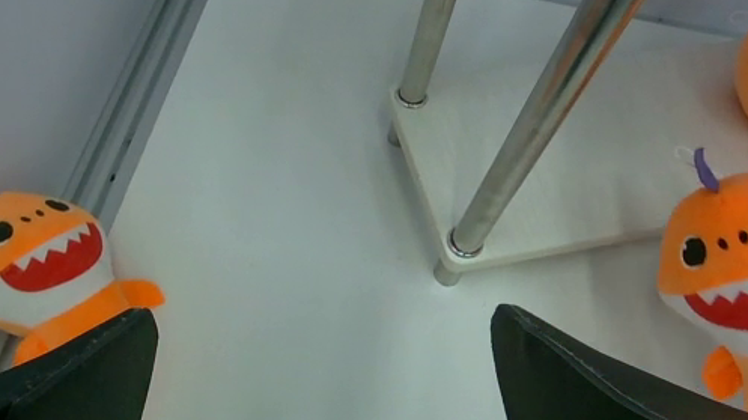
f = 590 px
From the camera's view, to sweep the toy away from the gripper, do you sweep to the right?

No

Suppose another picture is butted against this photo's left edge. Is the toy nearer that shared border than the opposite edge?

Yes

